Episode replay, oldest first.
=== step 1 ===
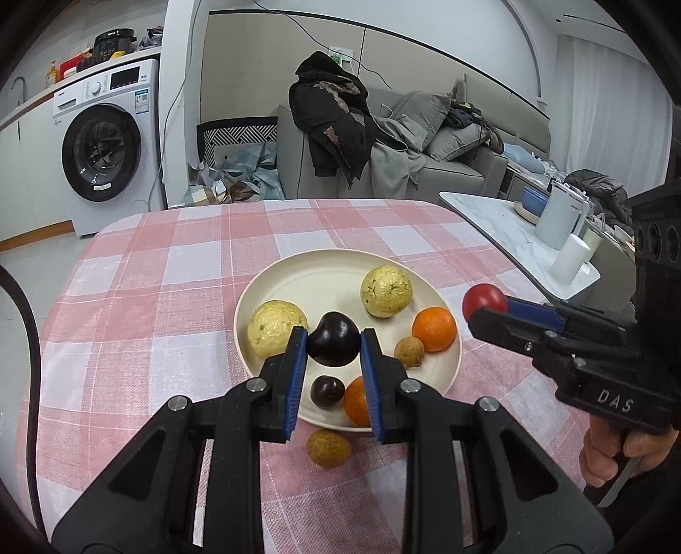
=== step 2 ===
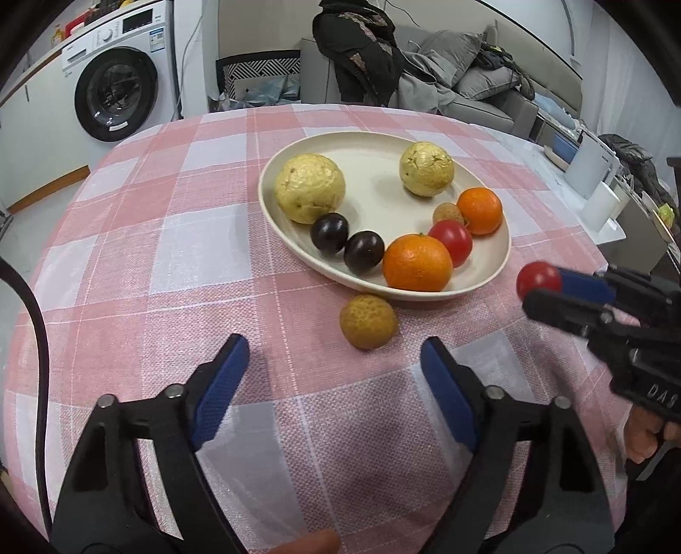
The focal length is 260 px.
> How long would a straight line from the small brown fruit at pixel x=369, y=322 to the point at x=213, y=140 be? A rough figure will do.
29 cm
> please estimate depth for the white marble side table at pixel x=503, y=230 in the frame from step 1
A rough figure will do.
73 cm
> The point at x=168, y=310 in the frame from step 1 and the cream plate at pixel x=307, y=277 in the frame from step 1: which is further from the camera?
the cream plate at pixel x=307, y=277 in the frame from step 1
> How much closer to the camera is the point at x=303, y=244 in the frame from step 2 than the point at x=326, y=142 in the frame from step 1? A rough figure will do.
72 cm
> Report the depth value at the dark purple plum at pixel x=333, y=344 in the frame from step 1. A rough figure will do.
11 cm
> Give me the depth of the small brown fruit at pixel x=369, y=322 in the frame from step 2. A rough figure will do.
12 cm
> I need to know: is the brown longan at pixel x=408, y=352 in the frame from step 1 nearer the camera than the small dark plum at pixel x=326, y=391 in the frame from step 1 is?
no
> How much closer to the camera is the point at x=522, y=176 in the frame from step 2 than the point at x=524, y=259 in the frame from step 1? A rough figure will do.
28 cm
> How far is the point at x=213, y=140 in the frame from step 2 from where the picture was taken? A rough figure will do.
27 cm
